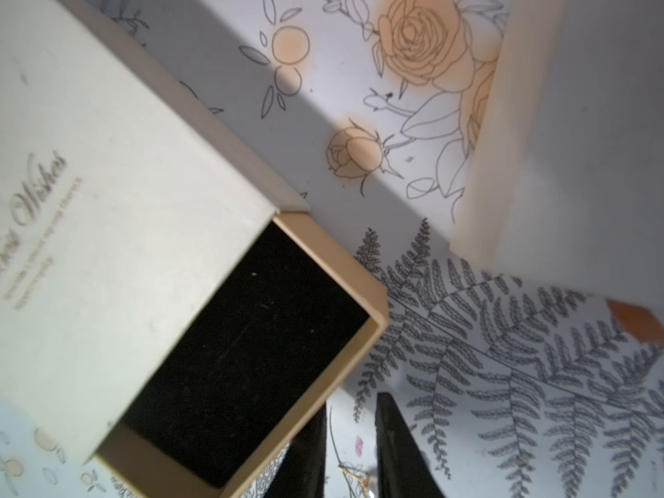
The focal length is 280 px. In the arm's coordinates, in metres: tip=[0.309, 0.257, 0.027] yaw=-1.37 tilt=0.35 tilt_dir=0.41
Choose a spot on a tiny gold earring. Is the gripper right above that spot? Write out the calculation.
Tiny gold earring: pixel (353, 474)
Where the gripper would land: (352, 385)
Gap right in the picture ≈ 0.000 m
Gap up in the picture ≈ -0.038 m
Picture right, in the arm's axes = (cos(yaw), sin(yaw)) = (cos(-1.37), sin(-1.37)) = (0.199, -0.980)
Picture up, in the arm's axes = (-sin(yaw), cos(yaw)) = (0.980, 0.199)
Move = gap right × picture right + gap up × picture up = 0.000 × (0.199, -0.980) + (-0.038) × (0.980, 0.199) = (-0.037, -0.008) m
New position = tip + move = (0.309, 0.257) + (-0.037, -0.008) = (0.272, 0.249) m
Distance to move = √((-0.037)² + (-0.008)²) = 0.038 m
Lined up (within 0.02 m)? 0.038 ≥ 0.02, so no
